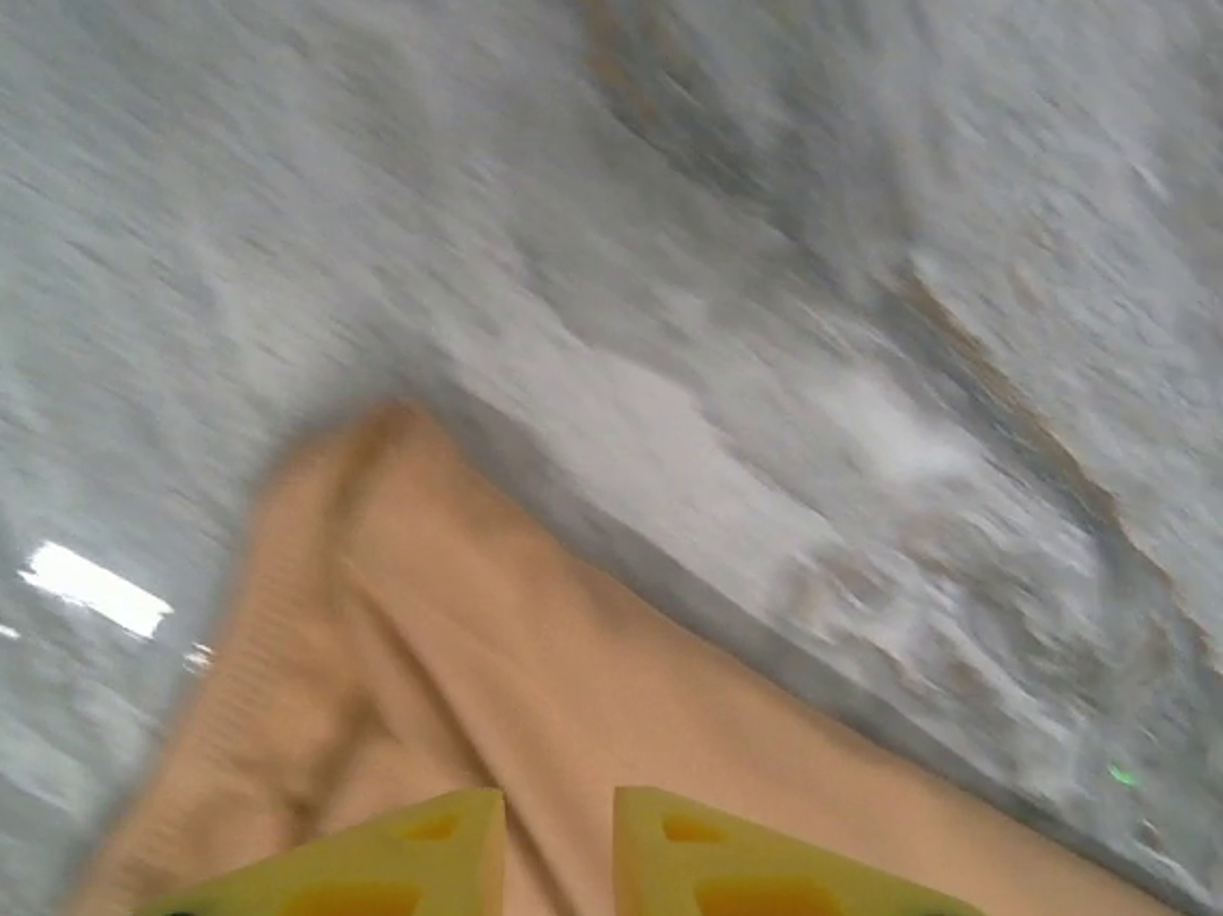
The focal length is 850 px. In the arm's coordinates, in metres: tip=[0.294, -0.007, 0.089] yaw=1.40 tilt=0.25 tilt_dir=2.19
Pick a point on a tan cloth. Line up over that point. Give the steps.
Tan cloth: pixel (413, 650)
Where the gripper would land: (489, 594)
Offset right in the picture ≈ -0.015 m
Offset up in the picture ≈ -0.011 m
Picture right, in the arm's axes = (cos(yaw), sin(yaw)) = (cos(1.40), sin(1.40)) = (0.170, 0.985)
Picture up, in the arm's axes = (-sin(yaw), cos(yaw)) = (-0.985, 0.170)
Move = offset right · picture right + offset up · picture up = -0.015 · (0.170, 0.985) + (-0.011) · (-0.985, 0.170) = (0.008, -0.017) m
Target = tip + move = (0.294, -0.007) + (0.008, -0.017) = (0.302, -0.024) m
Distance to move = √(0.008² + (-0.017)²) = 0.019 m
Already lined up (within 0.02 m)? 0.019 < 0.02, so yes
